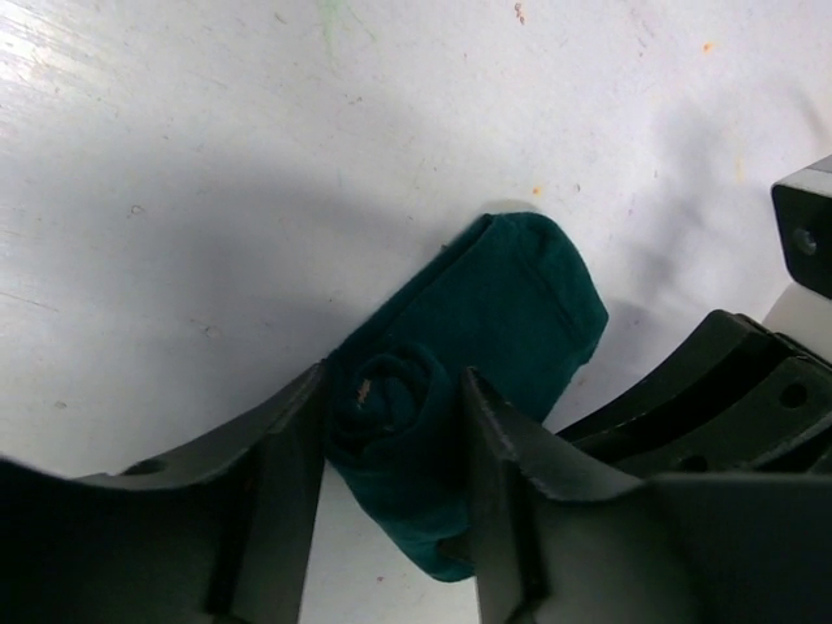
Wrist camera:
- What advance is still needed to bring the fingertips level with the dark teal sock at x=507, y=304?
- around 3.7 cm
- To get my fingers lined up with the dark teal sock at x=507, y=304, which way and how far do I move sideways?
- 3.8 cm to the right
